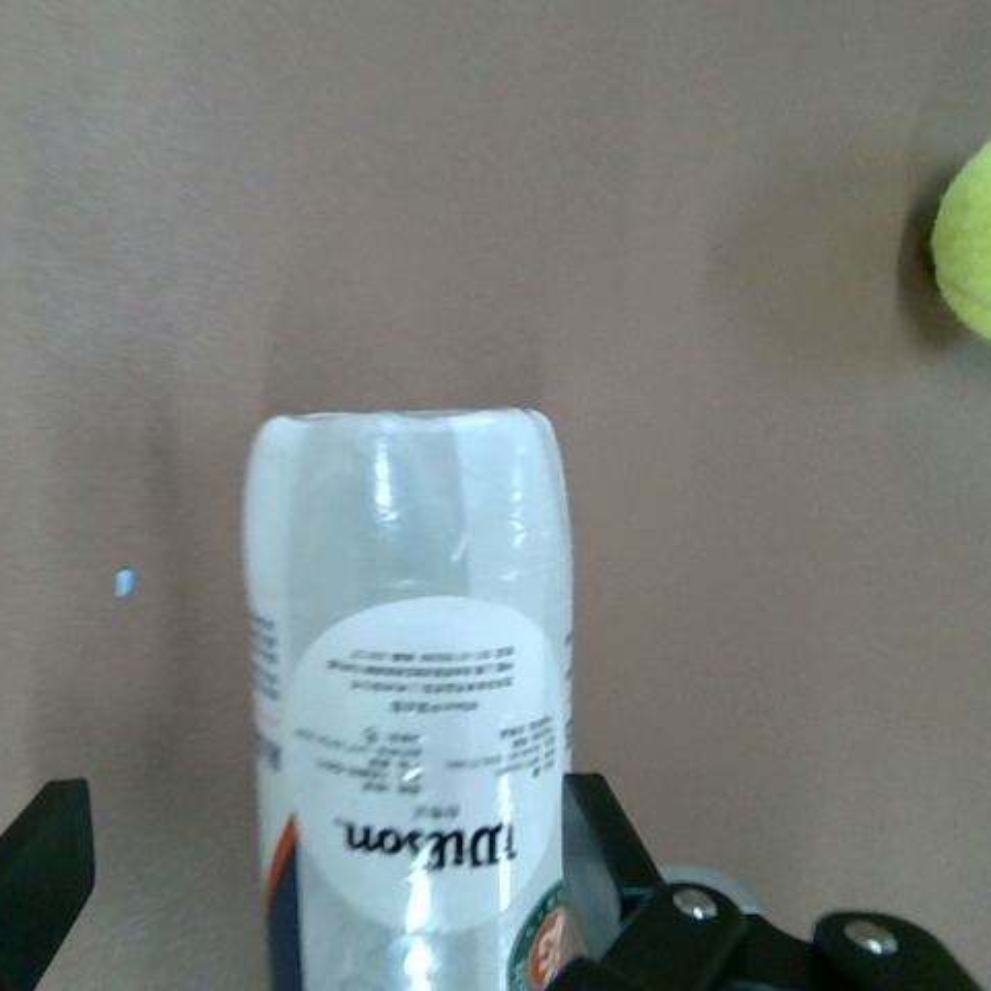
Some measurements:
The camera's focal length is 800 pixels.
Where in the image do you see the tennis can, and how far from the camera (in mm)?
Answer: 413,744, 164 millimeters
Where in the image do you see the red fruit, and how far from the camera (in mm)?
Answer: can't see any red fruit
